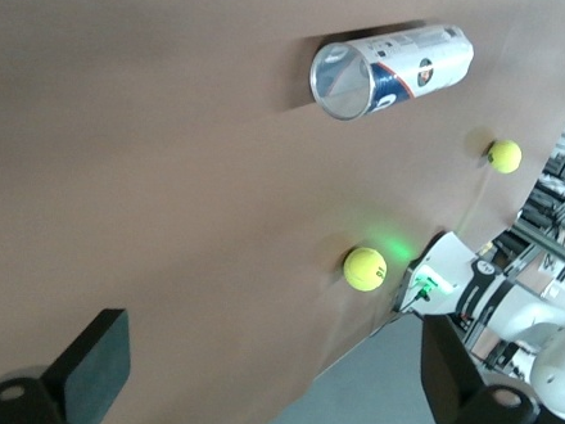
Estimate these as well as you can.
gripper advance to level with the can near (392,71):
32.4 cm
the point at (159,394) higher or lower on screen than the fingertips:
lower
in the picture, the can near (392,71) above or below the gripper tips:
above
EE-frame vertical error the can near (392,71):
11.3 cm up
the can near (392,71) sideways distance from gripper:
9.1 cm to the right
